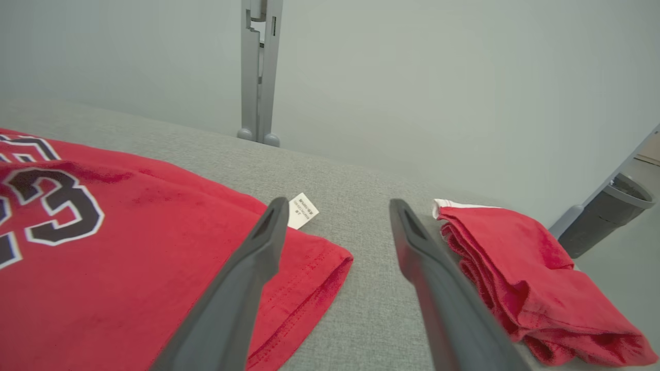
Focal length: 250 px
Input: please estimate depth for the spot at pixel [47, 66]
1) 32.6 centimetres 2) 58.6 centimetres
Output: 2) 58.6 centimetres
Input: Distance of the spot at pixel [406, 125] from camera < 100 centimetres?
1) No 2) Yes
Output: 2) Yes
Input: Check if the spot at pixel [277, 38] is closer to camera than the spot at pixel [247, 125].
1) No 2) Yes
Output: 2) Yes
